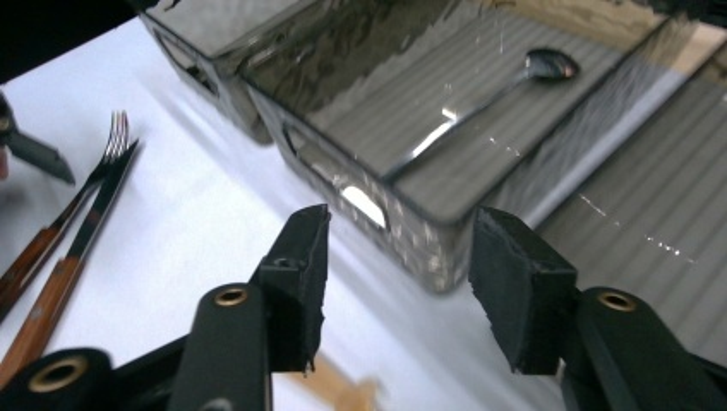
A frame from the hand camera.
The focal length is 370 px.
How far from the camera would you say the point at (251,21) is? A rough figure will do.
37 centimetres

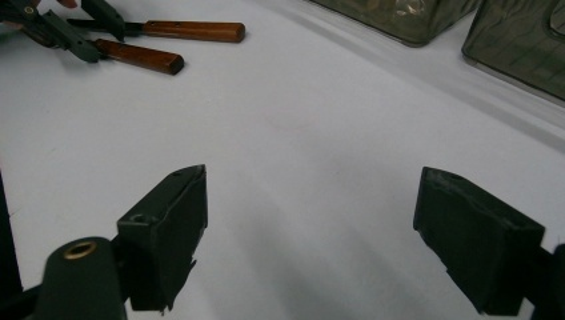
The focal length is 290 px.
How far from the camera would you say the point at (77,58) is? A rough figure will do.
26 centimetres

